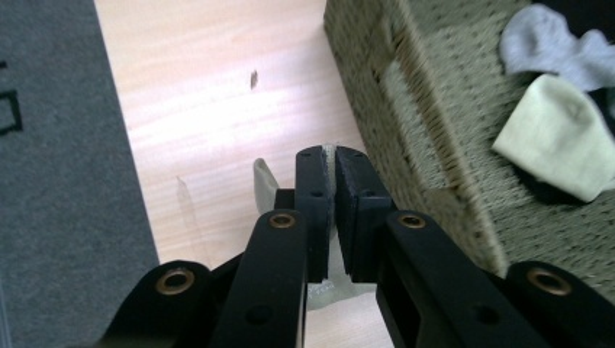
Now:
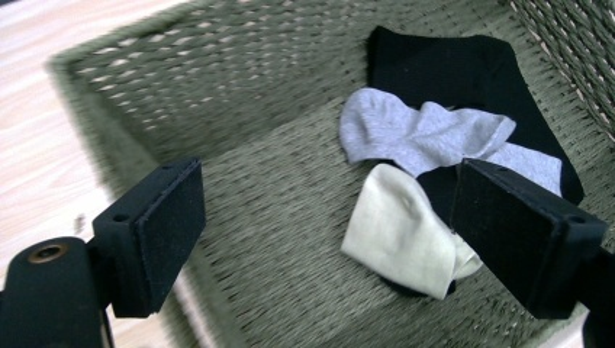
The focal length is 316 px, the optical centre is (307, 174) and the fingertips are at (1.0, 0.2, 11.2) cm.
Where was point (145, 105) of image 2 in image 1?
out of view
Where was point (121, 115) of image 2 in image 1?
out of view
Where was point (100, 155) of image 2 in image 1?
out of view
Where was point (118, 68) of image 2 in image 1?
out of view
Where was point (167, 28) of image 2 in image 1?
out of view
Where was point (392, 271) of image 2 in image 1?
[546, 169]
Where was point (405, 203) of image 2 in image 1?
[570, 109]
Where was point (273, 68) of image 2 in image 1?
out of view
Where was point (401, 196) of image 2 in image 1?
[567, 103]
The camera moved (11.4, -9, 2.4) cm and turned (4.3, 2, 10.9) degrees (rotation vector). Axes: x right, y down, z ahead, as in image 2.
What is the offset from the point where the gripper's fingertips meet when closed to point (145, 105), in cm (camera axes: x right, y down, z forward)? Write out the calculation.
Same point in image 1: out of view, so can't triangulate
Estimated depth ≈ 21.4 cm
Right of the camera = (x − centre x) × depth ÷ focal length = (145 − 307) × 21.4 ÷ 316 = -11.0 cm
Down from the camera = (y − centre y) × depth ÷ focal length = (105 − 174) × 21.4 ÷ 316 = -4.7 cm
Offset = (right, down, depth) − fingertips = (-11.0, -4.7, 21.4) − (1.0, 0.2, 11.2) = (-12.0, -4.9, 10.2) cm
Would the fingertips close on that exact spot? no
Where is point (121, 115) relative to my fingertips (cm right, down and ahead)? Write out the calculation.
Same point in image 1: out of view, so can't triangulate
Estimated depth ≈ 19.9 cm
Right of the camera ≈ -11.9 cm
Down from the camera ≈ -3.8 cm
Offset = (right, down, depth) − fingertips = (-11.9, -3.8, 19.9) − (1.0, 0.2, 11.2) = (-12.9, -4.0, 8.7) cm
Would the fingertips close on that exact spot? no
